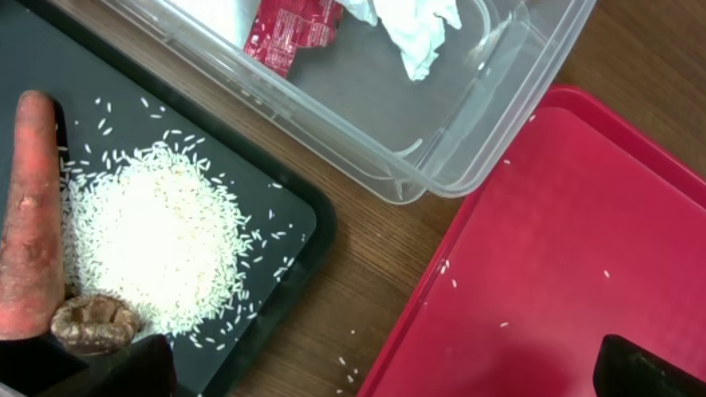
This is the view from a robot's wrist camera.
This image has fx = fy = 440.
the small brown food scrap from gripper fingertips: 0.24 m
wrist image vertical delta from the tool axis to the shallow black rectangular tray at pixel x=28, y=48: Up by 0.04 m
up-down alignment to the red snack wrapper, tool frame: Up by 0.06 m
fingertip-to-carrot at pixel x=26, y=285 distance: 0.25 m
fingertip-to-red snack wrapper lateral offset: Left by 0.06 m
